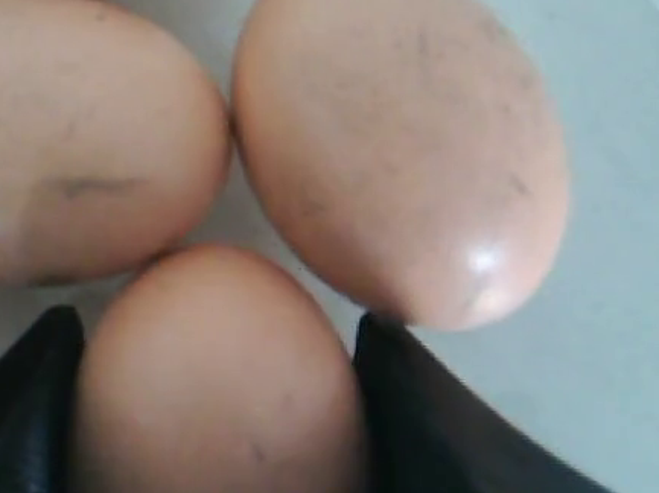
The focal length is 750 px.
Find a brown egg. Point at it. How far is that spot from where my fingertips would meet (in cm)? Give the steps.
Where the fingertips would meet: pixel (222, 362), depth ≈ 12.0 cm
Brown egg: pixel (399, 130), depth ≈ 9.5 cm
Ahead = object depth − fingertip depth = 9.5 − 12.0 = -2.5 cm
Right of the fingertips ≈ 2.2 cm
Down from the fingertips ≈ -3.6 cm
Distance = √(ahead² + right² + down²) = √((-2.5)² + 2.2² + (-3.6)²) = 4.9 cm
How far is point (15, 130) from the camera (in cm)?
9.0
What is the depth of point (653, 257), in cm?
13.8
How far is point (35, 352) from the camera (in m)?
0.099
